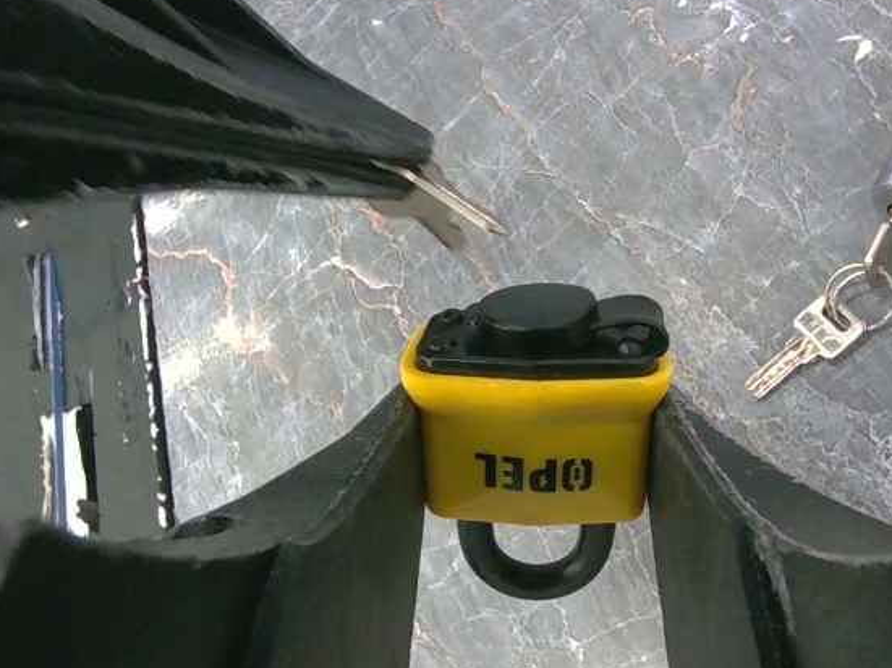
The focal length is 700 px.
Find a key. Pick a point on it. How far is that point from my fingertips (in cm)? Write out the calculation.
Where the fingertips would meet: at (539, 393), depth ≈ 15.0 cm
Key: at (829, 327), depth ≈ 21.7 cm
Forward = object depth - fingertip depth = 21.7 - 15.0 = 6.7 cm
Right of the fingertips ≈ 8.9 cm
Down from the fingertips ≈ -1.3 cm
Straight-line distance = √(forward² + right² + down²) = √(6.7² + 8.9² + (-1.3)²) = 11.2 cm
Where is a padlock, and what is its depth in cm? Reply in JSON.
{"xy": [538, 369], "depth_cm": 12.4}
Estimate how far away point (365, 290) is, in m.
0.296
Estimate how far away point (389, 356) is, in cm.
28.3
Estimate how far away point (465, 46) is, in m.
0.312
